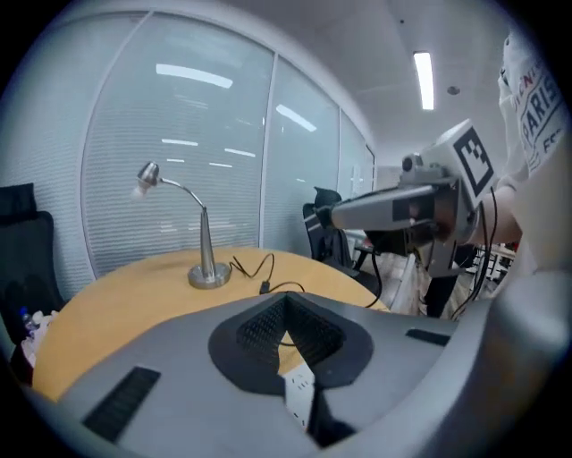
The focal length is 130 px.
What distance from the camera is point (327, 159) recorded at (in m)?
1.386

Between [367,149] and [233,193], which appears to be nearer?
[233,193]

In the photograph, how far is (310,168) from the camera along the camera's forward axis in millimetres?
1220

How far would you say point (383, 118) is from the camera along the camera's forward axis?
2096mm

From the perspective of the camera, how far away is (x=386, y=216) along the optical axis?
0.104m

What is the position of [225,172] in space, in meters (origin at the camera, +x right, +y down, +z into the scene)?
(-0.357, -0.326, 0.729)

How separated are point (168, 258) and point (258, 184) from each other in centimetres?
69.4

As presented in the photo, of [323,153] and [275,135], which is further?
[323,153]

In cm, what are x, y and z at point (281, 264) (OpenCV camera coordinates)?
(-1.7, 17.0, 59.8)

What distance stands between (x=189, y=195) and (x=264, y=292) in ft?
2.074

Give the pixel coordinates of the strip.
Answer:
(300, 394)

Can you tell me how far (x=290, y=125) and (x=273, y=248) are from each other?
1028 mm

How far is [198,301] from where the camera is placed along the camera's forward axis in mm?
304

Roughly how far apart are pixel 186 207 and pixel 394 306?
228.2 centimetres

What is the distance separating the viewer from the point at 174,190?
56.5cm

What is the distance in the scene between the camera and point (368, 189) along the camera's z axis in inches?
103.91

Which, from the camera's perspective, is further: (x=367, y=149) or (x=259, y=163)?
(x=367, y=149)

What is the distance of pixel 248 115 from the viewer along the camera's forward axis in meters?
0.723
